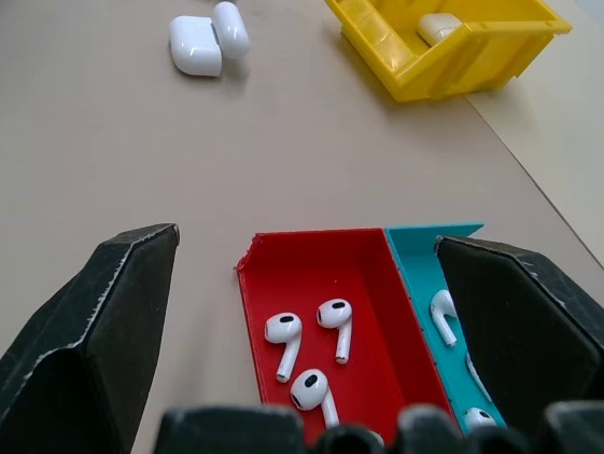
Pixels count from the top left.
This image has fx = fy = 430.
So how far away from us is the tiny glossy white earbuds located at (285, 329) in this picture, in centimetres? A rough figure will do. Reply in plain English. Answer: The camera sees the tiny glossy white earbuds located at (285, 329) at a depth of 20 centimetres.
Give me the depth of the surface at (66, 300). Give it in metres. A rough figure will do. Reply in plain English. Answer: From where the picture was taken, the surface at (66, 300) is about 0.06 metres away.
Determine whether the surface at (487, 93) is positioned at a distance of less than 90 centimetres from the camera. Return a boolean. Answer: true
